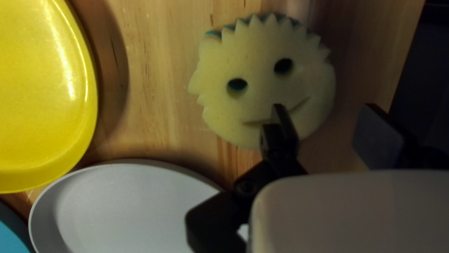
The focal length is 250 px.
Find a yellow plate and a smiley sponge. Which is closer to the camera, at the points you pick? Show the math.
Yellow plate: pixel (47, 74), depth ≈ 20.5 cm
Smiley sponge: pixel (264, 68), depth ≈ 16.4 cm
Comparison: 16.4 < 20.5
Answer: smiley sponge
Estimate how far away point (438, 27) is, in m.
0.27
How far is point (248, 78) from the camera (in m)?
0.17
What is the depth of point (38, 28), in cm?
18.8
